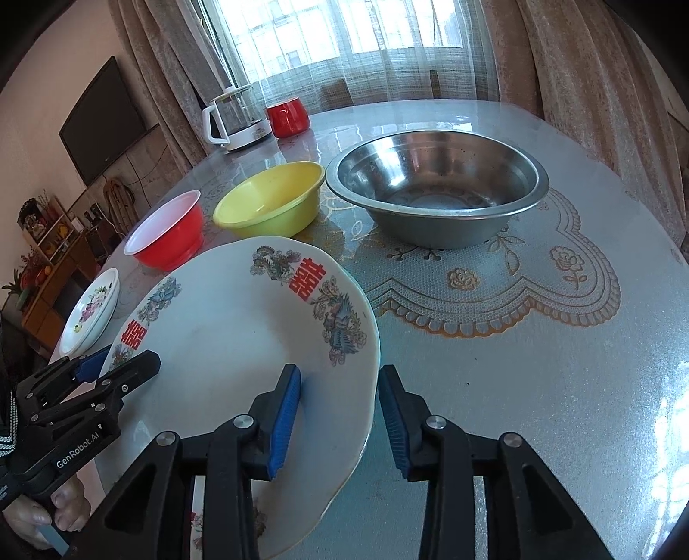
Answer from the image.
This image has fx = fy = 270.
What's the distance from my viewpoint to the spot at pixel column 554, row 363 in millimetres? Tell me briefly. Somewhere near 110 millimeters.
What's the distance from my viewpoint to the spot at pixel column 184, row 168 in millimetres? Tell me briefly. Somewhere near 1073 millimeters.
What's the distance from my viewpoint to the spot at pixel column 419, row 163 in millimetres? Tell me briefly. Somewhere near 218 millimeters.
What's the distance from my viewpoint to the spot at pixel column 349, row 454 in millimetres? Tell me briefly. Somewhere near 85 millimeters.
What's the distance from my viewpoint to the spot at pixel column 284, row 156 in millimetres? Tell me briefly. Somewhere near 423 millimeters.
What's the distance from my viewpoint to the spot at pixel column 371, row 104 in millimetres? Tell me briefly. Somewhere near 591 millimeters.
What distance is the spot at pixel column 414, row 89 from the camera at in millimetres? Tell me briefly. Its depth is about 715 millimeters.
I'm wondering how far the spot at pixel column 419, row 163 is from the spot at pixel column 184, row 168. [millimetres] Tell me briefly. That's roughly 1339 millimeters.
